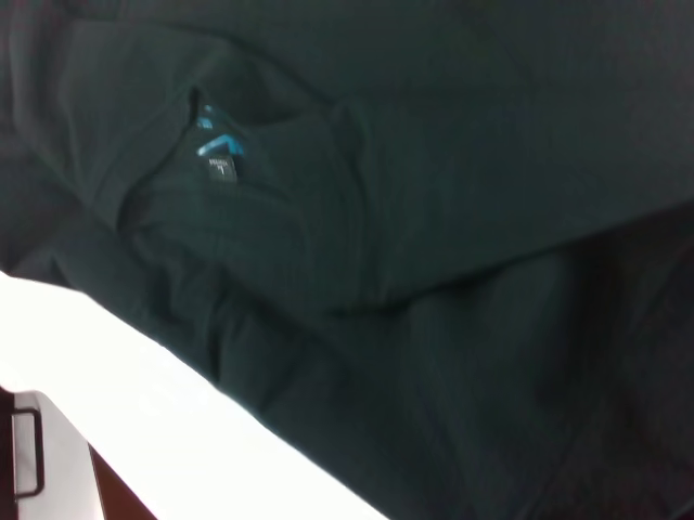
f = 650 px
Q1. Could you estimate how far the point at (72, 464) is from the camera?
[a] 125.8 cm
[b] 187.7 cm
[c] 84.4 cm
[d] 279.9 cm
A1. c

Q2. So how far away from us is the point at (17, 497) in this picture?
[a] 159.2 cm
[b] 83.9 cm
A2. b

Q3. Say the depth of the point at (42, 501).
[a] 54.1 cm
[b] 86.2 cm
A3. b

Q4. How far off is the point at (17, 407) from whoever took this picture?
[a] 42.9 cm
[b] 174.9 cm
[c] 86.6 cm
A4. c

